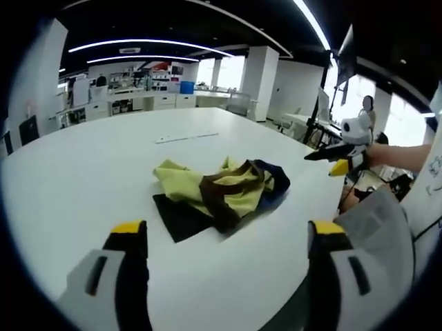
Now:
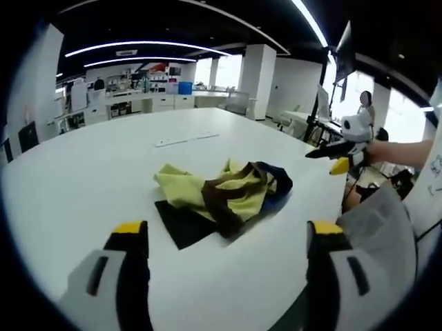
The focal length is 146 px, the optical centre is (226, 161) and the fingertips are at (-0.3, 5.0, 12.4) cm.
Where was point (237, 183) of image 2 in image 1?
[235, 179]
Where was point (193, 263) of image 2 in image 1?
[190, 257]
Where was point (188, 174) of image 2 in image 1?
[186, 170]
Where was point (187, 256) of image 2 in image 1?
[184, 250]
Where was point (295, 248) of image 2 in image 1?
[294, 247]
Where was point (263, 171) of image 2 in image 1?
[261, 169]
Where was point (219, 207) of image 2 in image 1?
[217, 202]
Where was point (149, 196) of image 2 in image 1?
[148, 190]
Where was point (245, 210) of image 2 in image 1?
[242, 206]
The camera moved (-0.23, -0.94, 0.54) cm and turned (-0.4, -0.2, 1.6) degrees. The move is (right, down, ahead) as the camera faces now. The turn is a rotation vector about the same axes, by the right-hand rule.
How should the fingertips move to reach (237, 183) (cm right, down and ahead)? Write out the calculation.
In image 1: (235, 179)
Lens distortion: small
With the camera's turn undone = (235, 179) rotated by (0.4, 0.2, -1.6) degrees = (236, 178)
Disparity in y = 178 - 183 = -5 px, too small to triangulate
Depth ~ 29.4 cm
Right of the camera ~ 2.3 cm
Down from the camera ~ 4.3 cm
From the fingertips = (right, down, depth) - fingertips = (2.3, 4.3, 29.4) - (-0.3, 5.0, 12.4) = (2.6, -0.7, 17.0) cm
Would closing now pinch that exact spot? no
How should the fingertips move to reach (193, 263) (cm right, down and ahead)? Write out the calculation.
In image 1: (190, 257)
Lens distortion: too large to triangulate
Depth ~ 18.3 cm
Right of the camera ~ -5.3 cm
Down from the camera ~ 15.9 cm
From the fingertips = (right, down, depth) - fingertips = (-5.3, 15.9, 18.3) - (-0.3, 5.0, 12.4) = (-5.0, 10.9, 5.9) cm
Would closing now pinch that exact spot? no
